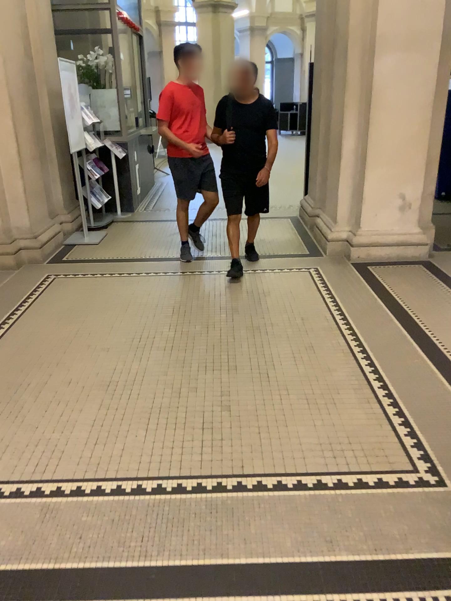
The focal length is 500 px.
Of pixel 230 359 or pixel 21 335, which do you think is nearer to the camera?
pixel 230 359

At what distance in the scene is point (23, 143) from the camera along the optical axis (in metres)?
4.54

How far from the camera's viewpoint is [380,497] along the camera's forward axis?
1895 mm

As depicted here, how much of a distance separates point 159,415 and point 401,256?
301 centimetres

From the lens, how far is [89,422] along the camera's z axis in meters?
2.38

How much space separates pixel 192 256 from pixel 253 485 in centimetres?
310

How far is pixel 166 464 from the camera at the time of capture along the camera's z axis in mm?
2098

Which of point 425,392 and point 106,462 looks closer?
point 106,462

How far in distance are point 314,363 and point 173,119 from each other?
2566 mm

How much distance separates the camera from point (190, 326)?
3.37 m

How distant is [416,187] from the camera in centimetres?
445

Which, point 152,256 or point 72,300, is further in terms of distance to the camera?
point 152,256

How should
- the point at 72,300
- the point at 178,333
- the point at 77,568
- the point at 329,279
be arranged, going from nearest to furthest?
the point at 77,568, the point at 178,333, the point at 72,300, the point at 329,279

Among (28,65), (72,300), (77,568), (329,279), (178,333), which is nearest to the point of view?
(77,568)

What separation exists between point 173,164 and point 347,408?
115 inches

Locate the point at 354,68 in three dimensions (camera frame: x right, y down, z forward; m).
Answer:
(1.12, -1.94, 4.28)

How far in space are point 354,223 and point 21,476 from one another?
11.9 ft

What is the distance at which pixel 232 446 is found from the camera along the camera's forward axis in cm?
221

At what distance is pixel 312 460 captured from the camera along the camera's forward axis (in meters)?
2.10

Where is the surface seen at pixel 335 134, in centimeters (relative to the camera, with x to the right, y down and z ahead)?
(104, -150, 466)

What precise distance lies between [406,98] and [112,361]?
10.7ft

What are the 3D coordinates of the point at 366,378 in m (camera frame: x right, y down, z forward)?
(0.77, 0.46, 2.71)

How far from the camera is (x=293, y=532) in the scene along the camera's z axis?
175cm
